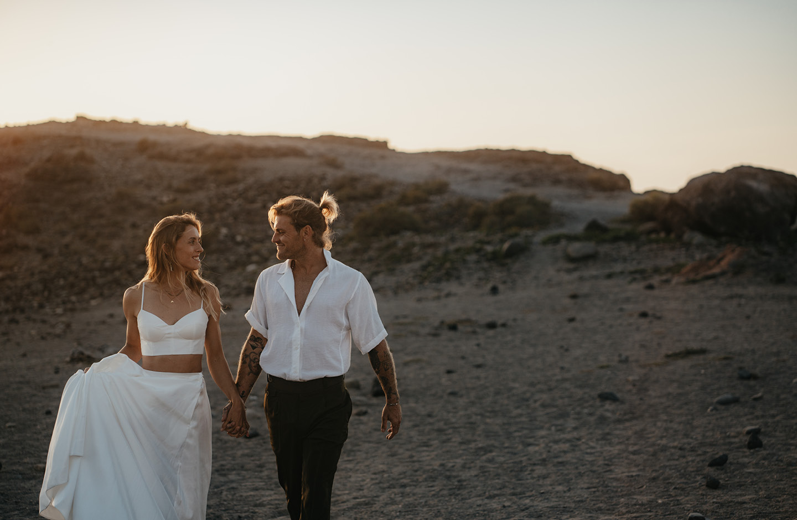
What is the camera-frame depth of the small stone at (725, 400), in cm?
627.3
